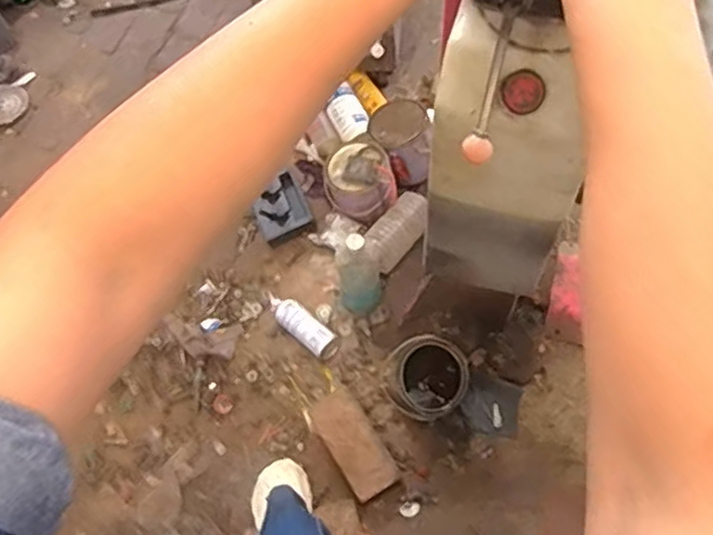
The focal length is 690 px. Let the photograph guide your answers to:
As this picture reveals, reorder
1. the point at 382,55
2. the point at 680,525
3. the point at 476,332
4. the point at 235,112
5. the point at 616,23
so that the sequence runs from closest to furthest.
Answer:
the point at 680,525
the point at 616,23
the point at 235,112
the point at 476,332
the point at 382,55

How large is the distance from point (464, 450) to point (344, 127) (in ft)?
2.830

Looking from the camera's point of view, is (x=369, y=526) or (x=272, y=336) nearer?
(x=369, y=526)

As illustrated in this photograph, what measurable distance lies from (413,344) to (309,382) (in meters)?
0.277

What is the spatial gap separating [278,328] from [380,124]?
0.567 meters

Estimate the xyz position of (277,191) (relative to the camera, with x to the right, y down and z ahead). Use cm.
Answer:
(-20.0, -19.2, 177.1)

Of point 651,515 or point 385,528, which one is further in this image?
point 385,528

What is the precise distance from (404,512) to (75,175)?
129.5cm

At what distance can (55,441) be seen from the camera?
26.5cm

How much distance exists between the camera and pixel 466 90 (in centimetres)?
67.2

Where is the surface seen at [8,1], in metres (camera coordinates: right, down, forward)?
(-1.005, -0.771, 2.075)

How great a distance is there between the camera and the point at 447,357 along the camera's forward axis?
153.1cm

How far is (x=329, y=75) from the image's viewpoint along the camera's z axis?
0.335m

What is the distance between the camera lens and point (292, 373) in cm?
159.0

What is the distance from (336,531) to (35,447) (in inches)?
47.88

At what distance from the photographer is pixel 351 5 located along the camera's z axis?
0.326 metres

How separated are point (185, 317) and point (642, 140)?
1532mm

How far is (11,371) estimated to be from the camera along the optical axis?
261 millimetres

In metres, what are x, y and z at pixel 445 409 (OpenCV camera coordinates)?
(0.183, 0.292, 1.418)

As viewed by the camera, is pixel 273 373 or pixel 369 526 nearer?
pixel 369 526

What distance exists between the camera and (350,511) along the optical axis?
4.627ft

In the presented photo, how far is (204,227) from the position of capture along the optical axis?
0.327 meters

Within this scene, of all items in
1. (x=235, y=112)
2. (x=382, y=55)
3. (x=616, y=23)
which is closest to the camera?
(x=616, y=23)
